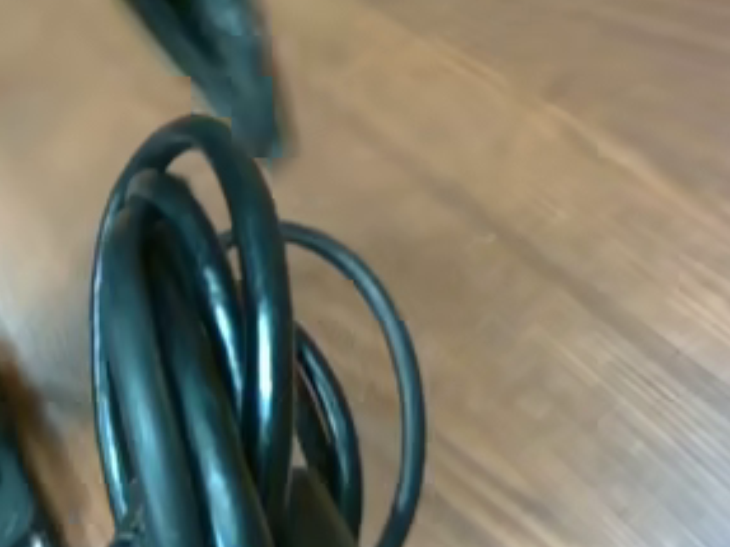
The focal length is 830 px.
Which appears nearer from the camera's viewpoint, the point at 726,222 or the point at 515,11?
the point at 726,222

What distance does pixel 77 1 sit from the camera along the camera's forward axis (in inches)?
30.09

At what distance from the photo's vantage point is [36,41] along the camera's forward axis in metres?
0.76

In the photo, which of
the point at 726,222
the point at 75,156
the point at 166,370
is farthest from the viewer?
the point at 75,156

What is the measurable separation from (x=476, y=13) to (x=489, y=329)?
0.23m

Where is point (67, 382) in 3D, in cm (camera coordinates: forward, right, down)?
(51.9, -19.1, 7.0)

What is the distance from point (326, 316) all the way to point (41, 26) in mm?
494

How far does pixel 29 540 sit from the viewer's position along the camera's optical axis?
1.471ft

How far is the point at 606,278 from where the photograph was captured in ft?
1.38

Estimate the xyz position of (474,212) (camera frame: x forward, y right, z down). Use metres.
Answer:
(0.468, 0.059, -0.035)

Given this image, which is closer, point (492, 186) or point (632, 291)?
point (632, 291)

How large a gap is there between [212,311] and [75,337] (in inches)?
19.26

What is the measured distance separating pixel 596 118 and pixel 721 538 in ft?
0.73

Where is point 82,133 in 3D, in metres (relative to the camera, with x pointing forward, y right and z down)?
(0.648, -0.231, -0.114)

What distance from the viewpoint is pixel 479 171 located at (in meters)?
0.48

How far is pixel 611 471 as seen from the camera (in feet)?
1.23

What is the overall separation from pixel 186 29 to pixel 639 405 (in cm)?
28.4

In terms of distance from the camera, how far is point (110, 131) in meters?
0.64

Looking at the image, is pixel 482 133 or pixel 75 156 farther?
pixel 75 156

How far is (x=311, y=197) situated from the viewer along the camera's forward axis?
519 millimetres

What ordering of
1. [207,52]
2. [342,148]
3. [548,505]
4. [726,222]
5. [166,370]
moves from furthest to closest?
[342,148] > [726,222] > [548,505] > [207,52] > [166,370]

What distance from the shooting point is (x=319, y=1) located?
61.8 cm

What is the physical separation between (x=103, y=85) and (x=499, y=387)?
44.2 cm
